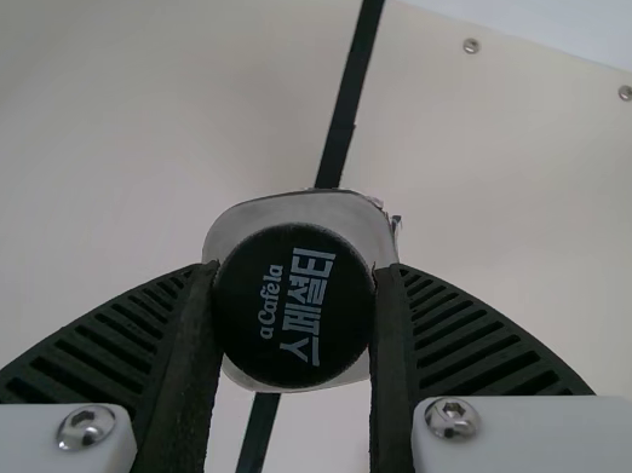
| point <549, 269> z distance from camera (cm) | 37 |
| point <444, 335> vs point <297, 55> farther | point <297, 55> |
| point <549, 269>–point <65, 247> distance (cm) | 37 |
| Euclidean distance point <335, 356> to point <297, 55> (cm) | 33 |
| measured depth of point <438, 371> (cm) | 8 |
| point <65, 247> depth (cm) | 36 |
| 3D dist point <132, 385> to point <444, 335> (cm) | 6 |
